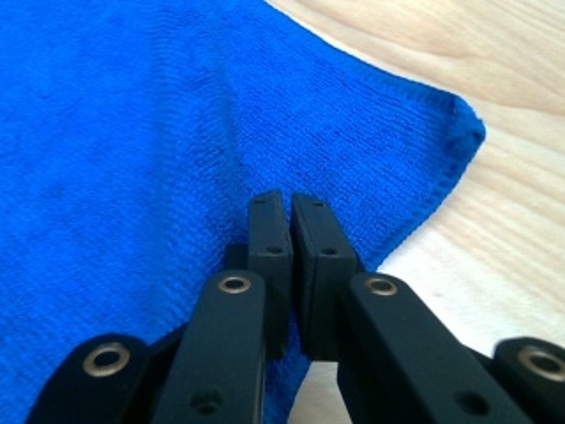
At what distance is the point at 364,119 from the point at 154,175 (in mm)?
68

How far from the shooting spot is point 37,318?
8.6cm

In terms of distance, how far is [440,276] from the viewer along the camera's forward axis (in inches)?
4.59

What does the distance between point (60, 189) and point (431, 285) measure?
108 millimetres

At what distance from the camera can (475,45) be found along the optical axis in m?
0.165

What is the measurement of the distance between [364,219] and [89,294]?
0.072 meters

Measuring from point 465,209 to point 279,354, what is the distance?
0.266ft

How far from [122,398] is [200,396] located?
0.011 m

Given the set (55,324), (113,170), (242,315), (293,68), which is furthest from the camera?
(293,68)

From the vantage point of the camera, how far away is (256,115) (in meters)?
0.124

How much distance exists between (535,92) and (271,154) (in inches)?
4.46

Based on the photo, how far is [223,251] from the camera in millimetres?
94

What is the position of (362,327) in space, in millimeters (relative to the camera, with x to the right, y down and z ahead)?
(13, 19, 64)

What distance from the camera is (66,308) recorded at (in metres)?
0.087

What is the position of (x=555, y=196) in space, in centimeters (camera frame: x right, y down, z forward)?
(9.0, -0.5, 13.4)

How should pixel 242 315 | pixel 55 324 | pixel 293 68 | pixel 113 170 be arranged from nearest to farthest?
pixel 242 315
pixel 55 324
pixel 113 170
pixel 293 68

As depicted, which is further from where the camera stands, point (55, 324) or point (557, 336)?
point (557, 336)

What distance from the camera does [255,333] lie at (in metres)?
0.058

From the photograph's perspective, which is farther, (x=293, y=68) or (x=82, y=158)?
(x=293, y=68)

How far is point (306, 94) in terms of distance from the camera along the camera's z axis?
0.428 feet

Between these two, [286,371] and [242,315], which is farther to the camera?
[286,371]

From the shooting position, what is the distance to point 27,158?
10.5 centimetres

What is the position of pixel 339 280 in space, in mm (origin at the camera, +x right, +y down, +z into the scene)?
(11, 13, 77)
